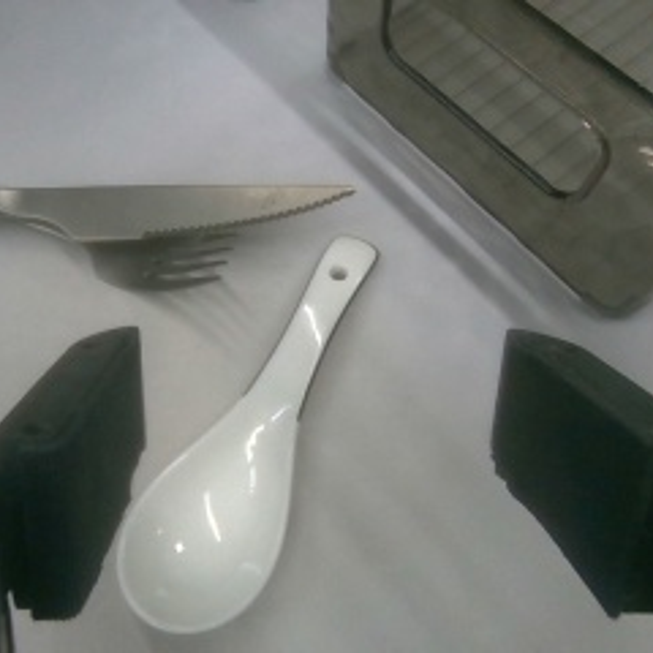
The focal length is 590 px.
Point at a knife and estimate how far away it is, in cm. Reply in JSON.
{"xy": [96, 213], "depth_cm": 20.5}
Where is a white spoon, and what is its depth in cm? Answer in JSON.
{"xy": [199, 542], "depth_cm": 16.1}
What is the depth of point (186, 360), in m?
0.198
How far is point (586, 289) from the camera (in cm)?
18.9
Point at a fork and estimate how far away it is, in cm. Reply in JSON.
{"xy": [156, 265], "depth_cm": 20.7}
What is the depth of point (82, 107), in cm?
24.2
